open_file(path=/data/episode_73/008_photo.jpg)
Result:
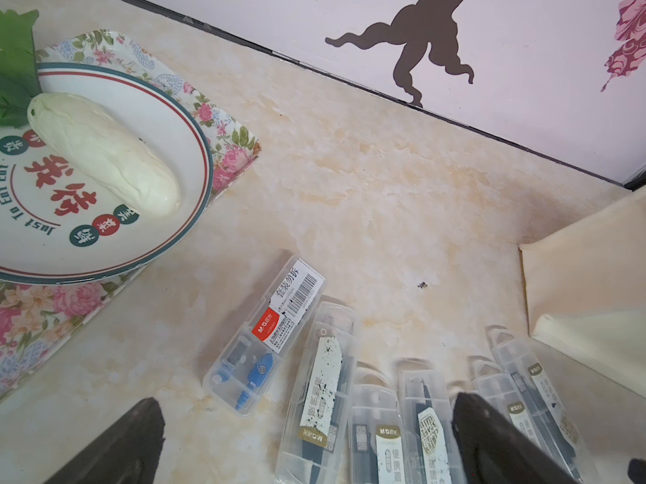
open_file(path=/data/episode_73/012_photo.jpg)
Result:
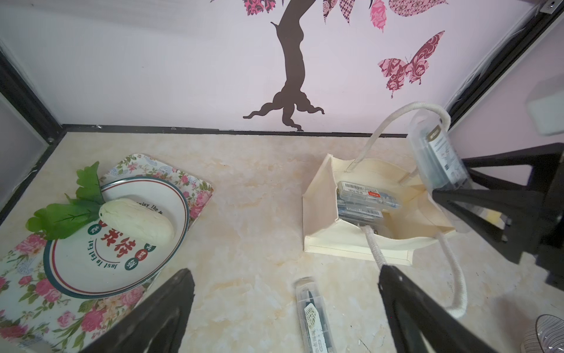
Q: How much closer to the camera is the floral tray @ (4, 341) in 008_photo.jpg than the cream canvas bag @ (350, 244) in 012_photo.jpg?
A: 17.8 centimetres
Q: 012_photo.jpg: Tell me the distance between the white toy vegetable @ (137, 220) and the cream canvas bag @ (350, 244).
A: 37.2 centimetres
